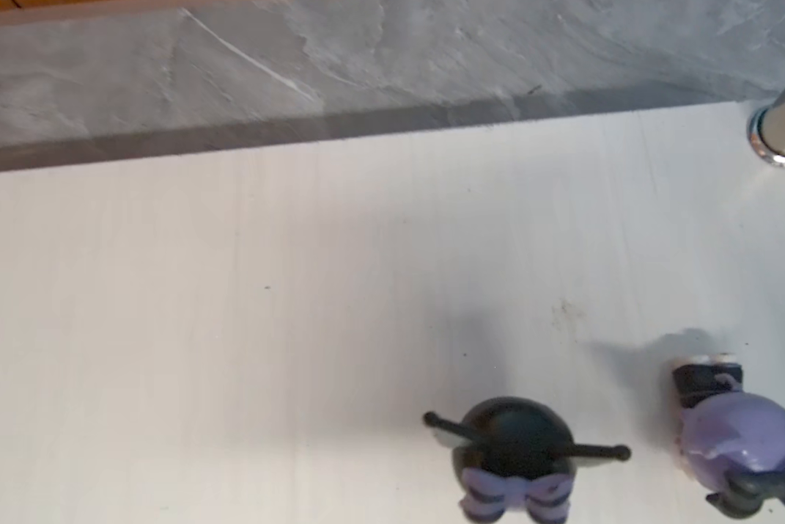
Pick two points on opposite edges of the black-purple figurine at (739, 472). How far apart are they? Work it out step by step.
Physical size ≈ 3.7 cm
Edge pixels: (721, 511), (774, 402)
Size in pixels = √((774 − 721)² + (511 − 402)²) = 121 px
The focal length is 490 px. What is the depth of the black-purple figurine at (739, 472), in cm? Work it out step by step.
Distance = focal length × physical size / size in pixels = 490 × 3.7 / 121 = 15.0 cm
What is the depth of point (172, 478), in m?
0.190
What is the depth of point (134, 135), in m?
0.309
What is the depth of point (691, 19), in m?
0.324
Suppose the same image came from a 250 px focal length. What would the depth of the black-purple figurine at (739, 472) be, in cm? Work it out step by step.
Distance = focal length × physical size / size in pixels = 250 × 3.7 / 121 = 7.6 cm
